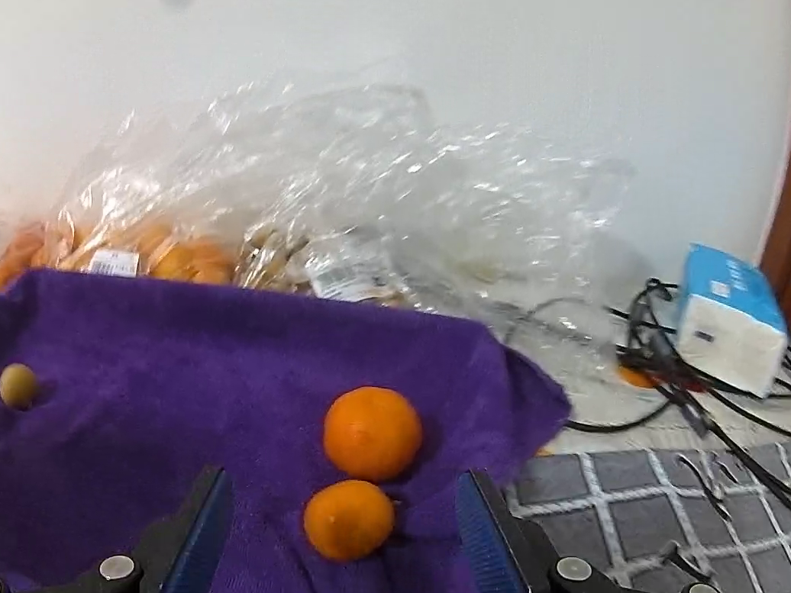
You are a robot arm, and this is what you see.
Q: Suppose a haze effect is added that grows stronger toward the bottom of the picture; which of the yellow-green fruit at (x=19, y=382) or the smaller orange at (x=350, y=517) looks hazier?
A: the smaller orange
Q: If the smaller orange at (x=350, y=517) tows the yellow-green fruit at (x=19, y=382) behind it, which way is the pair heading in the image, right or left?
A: right
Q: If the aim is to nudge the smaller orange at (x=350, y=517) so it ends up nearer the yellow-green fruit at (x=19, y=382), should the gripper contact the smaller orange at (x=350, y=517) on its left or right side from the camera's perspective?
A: right
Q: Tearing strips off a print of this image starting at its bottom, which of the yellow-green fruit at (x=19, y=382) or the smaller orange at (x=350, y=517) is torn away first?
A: the smaller orange
